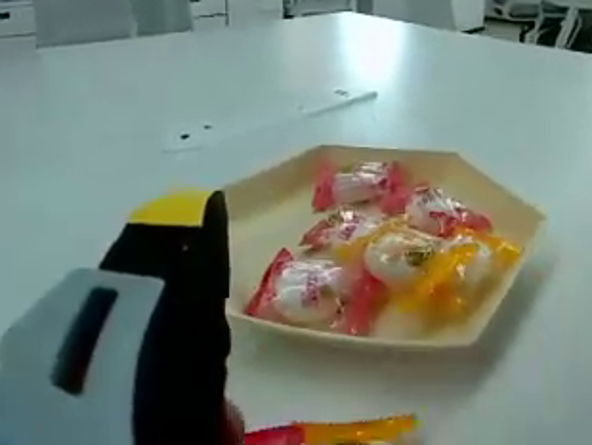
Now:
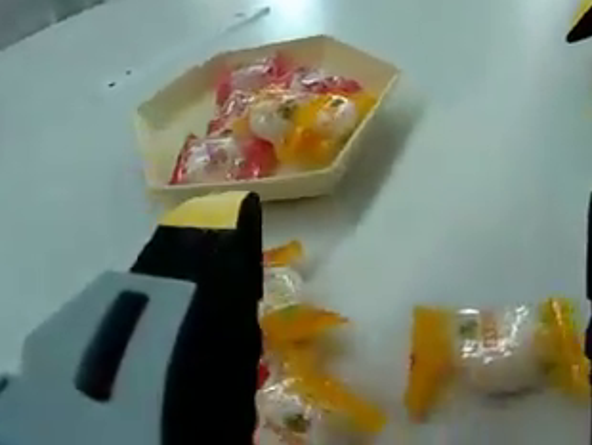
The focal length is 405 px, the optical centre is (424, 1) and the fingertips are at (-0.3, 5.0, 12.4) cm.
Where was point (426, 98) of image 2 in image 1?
[559, 249]
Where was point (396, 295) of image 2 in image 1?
out of view
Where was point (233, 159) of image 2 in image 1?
[335, 297]
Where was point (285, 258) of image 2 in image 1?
[392, 431]
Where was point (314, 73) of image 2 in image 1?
[439, 199]
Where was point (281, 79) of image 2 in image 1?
[396, 197]
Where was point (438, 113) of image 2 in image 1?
[571, 270]
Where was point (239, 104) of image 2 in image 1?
[349, 224]
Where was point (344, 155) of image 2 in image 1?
[481, 326]
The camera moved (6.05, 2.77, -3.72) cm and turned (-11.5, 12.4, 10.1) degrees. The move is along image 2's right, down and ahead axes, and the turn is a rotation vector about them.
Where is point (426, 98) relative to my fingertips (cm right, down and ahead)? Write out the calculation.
In image 1: (559, 249)
Lens distortion: too large to triangulate
Depth by eye ≈ 31.3 cm
Right of the camera ≈ 0.1 cm
Down from the camera ≈ 7.7 cm
From the fingertips = (right, down, depth) − fingertips = (0.1, 7.7, 31.3) − (-0.3, 5.0, 12.4) = (0.4, 2.7, 18.9) cm
If I closed now, would that point be between the fingertips? no
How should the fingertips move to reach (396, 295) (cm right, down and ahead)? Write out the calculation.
In image 1: out of view, so can't triangulate
Depth by eye ≈ 14.9 cm
Right of the camera ≈ -1.3 cm
Down from the camera ≈ 13.5 cm
From the fingertips = (right, down, depth) − fingertips = (-1.3, 13.5, 14.9) − (-0.3, 5.0, 12.4) = (-1.0, 8.5, 2.5) cm
If I closed now, would that point be between the fingertips? no
